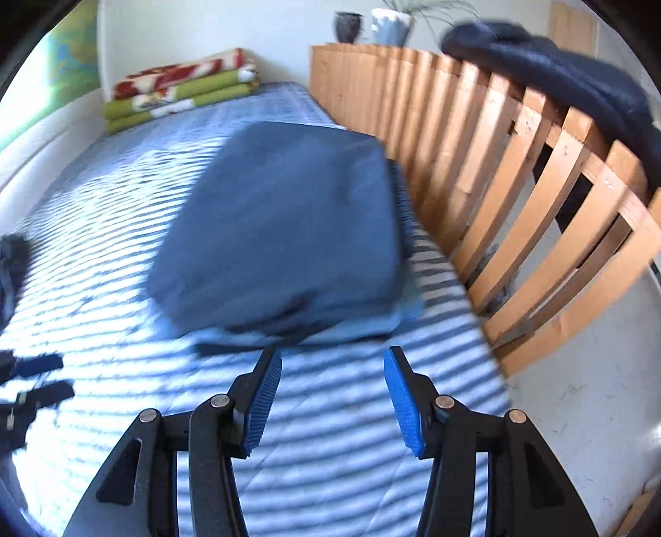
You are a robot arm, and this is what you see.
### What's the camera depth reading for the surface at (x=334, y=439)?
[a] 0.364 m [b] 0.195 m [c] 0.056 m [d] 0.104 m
b

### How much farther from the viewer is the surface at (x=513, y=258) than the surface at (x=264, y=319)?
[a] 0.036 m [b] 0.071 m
a

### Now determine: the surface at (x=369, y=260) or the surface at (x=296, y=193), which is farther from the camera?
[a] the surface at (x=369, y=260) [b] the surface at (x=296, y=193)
b

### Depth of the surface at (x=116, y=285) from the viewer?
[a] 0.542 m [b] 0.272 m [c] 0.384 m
b

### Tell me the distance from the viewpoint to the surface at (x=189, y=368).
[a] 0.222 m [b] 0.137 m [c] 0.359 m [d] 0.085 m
a

